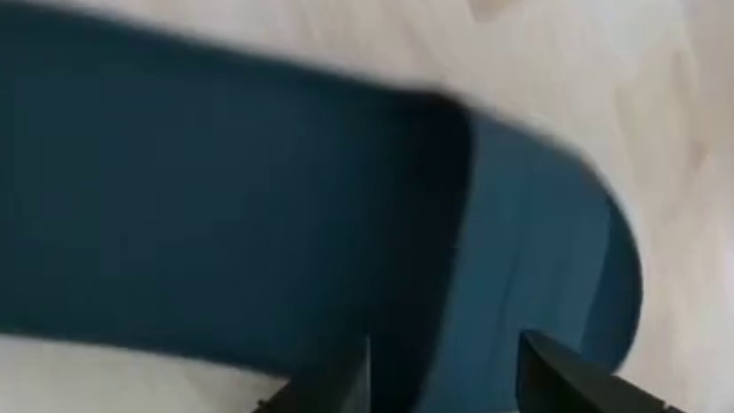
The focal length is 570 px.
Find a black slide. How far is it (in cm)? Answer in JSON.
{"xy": [105, 183], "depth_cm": 15.0}
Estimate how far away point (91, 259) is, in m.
0.15
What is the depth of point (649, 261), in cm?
26.1
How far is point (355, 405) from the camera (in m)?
0.08
